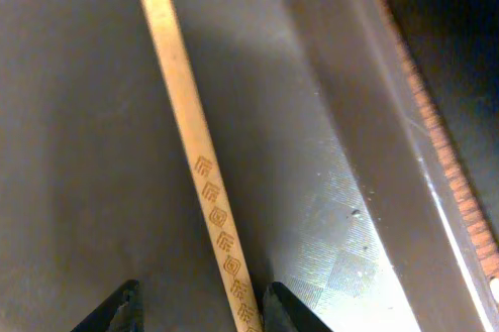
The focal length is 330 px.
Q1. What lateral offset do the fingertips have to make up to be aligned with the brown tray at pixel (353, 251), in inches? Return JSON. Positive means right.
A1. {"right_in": 1.6}

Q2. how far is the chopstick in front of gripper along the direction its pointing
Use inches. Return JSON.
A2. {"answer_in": 0.2}

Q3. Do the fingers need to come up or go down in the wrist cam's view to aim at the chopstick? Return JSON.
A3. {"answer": "up"}

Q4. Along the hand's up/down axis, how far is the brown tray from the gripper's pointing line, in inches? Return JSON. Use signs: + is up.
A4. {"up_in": 0.7}

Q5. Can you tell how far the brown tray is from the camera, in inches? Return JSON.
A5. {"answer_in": 3.4}

